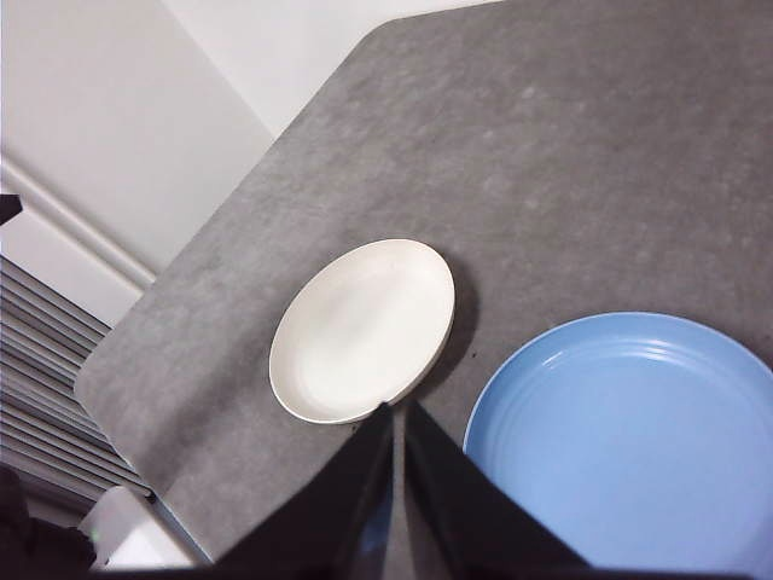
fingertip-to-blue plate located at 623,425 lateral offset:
Right 6 inches
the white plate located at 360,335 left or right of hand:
Left
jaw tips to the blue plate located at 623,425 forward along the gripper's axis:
8 inches
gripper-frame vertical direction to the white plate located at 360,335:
Down
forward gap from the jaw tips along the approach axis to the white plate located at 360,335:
14 inches
